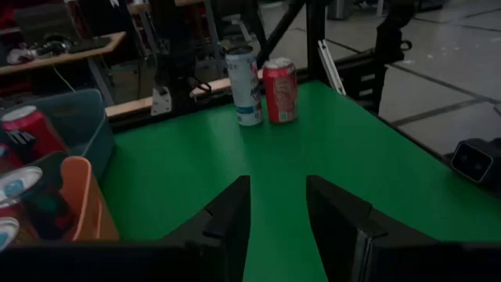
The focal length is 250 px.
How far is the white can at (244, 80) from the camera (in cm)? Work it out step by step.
True size ~ 15.5 cm
Endpoints: (238, 47), (253, 125)
Size in the image = sqrt((253 - 238)**2 + (125 - 47)**2) = 79 px
Distance = focal length * true size / size in the image = 250 * 15.5 / 79 = 49.1 cm
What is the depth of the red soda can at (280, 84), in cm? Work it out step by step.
True size ~ 12.5 cm
Endpoints: (278, 58), (283, 122)
Size in the image = sqrt((283 - 278)**2 + (122 - 58)**2) = 64 px
Distance = focal length * true size / size in the image = 250 * 12.5 / 64 = 48.8 cm
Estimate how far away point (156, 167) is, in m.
0.466
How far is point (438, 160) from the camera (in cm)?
38.1
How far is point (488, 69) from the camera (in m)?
2.408
